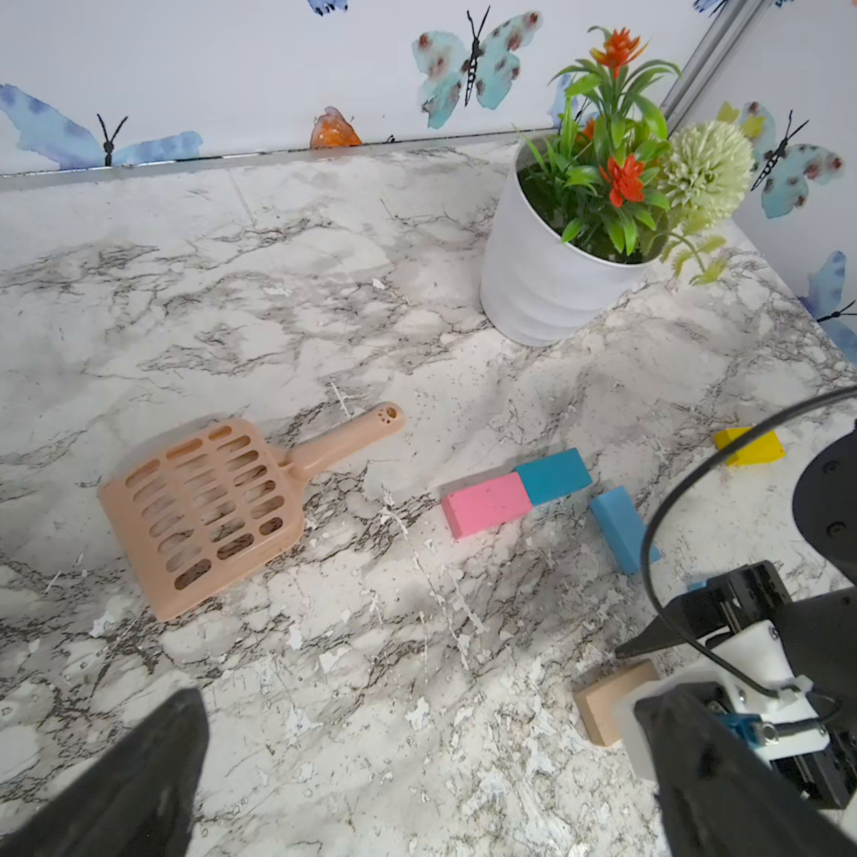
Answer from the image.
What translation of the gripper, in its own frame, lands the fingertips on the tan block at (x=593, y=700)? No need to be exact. 11cm to the right, then 19cm down, then 14cm forward.
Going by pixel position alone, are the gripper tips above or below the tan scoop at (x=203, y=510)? Below.
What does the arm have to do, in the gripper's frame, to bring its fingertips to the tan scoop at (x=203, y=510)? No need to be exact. 13cm to the left, then 7cm down, then 17cm forward.
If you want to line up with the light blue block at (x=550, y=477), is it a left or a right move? Right.
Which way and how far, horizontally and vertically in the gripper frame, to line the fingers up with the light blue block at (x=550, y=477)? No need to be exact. 9cm to the right, then 10cm down.
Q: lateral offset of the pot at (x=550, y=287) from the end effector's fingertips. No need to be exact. 9cm to the right.
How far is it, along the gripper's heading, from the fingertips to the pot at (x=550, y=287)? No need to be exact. About 30cm.
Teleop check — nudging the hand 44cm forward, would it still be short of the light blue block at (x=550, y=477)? No.
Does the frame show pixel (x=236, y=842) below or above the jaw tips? Below.
